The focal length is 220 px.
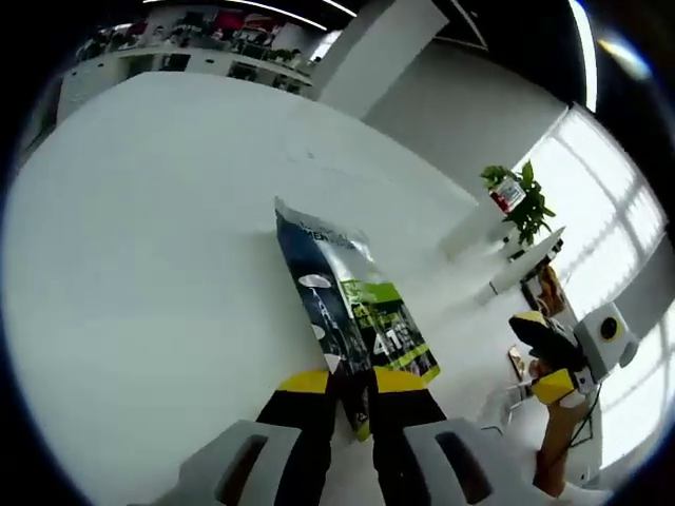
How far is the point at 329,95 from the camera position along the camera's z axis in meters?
1.923

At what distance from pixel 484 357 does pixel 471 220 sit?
19.7 cm

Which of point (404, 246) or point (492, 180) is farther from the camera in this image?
point (492, 180)

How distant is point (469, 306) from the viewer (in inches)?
10.45

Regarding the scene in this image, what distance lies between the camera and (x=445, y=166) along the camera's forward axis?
2311 millimetres

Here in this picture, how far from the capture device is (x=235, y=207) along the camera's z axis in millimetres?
152

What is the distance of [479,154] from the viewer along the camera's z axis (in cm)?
195.5

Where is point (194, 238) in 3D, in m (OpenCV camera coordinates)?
(-0.097, -0.017, 0.117)

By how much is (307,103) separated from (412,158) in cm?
48.1

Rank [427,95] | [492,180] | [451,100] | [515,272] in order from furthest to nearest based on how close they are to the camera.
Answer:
[427,95] → [451,100] → [492,180] → [515,272]

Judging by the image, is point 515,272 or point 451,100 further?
point 451,100

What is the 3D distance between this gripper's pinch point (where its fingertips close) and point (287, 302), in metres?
0.044

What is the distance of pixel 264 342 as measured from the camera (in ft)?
0.352

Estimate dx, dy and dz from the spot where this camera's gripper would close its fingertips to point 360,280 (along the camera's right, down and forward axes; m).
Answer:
(0.011, -0.041, 0.016)

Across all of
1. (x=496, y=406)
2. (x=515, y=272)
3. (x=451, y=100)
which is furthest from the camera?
(x=451, y=100)

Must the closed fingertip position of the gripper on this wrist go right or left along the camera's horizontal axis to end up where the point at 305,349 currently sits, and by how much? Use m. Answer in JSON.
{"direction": "left", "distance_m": 0.021}

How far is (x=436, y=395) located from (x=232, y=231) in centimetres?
19.4

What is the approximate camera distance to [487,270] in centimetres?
43.5

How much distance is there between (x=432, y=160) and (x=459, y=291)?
271.2cm

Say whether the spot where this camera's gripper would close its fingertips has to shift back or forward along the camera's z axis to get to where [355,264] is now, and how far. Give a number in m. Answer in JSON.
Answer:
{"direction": "forward", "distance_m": 0.022}

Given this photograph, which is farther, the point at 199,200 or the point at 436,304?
the point at 436,304

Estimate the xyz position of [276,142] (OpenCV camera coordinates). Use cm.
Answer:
(-9.5, -16.6, 25.7)

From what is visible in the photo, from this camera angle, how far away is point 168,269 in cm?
9.6

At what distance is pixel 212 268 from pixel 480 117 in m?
2.985

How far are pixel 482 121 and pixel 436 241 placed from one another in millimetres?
2675

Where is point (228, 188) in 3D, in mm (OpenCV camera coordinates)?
(-99, -65, 159)

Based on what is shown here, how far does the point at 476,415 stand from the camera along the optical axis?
14.8cm
